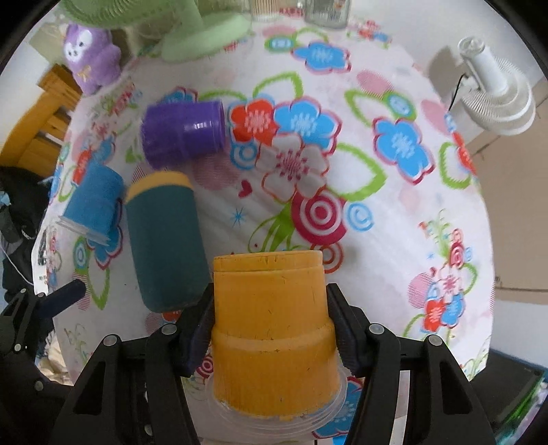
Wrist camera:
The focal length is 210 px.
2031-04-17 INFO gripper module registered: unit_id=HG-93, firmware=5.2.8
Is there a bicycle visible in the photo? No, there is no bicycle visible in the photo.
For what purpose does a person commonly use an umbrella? A person commonly uses an umbrella to stay dry in the rain.
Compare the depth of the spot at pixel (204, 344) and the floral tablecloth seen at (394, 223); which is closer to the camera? spot at pixel (204, 344)
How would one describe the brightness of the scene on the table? Brightly lit
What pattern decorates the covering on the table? It has a colourful pattern of flowers, leaves and swirls on a pale background.
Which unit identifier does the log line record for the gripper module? HG-93
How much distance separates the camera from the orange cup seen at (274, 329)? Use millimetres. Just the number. 76
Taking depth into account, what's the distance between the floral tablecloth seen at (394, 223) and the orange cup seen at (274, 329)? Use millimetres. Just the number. 163
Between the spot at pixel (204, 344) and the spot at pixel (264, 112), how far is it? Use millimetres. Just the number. 223
